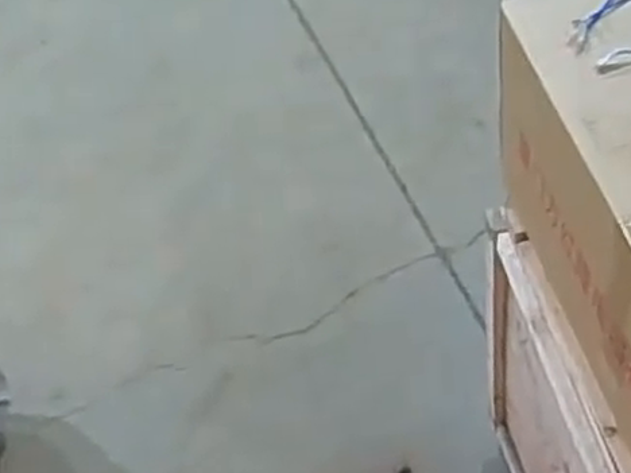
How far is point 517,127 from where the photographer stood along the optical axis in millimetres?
955

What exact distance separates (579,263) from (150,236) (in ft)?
4.232

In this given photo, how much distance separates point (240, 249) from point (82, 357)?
35.3 centimetres

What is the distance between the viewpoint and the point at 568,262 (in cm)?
90.5

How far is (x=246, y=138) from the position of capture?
7.046 ft

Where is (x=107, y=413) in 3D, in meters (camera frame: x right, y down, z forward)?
(-0.351, 0.307, 1.776)

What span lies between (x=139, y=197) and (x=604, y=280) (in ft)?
4.651

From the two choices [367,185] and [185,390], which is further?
[367,185]

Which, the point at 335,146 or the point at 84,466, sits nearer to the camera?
the point at 84,466

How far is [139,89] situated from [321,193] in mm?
521

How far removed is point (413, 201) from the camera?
1934 mm

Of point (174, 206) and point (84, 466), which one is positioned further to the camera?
point (174, 206)

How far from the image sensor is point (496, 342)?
51.48 inches

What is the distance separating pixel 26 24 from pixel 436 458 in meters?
1.437

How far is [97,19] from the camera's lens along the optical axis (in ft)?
7.799

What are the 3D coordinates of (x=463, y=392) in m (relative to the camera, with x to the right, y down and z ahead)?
(0.251, 0.266, 1.617)

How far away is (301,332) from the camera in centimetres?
179.2

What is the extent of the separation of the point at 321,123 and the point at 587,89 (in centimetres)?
134.1

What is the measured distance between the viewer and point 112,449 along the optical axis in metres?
1.735

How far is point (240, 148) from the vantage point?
2128 millimetres

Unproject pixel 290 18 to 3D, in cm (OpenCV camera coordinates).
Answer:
(-5.2, -52.1, 233.1)
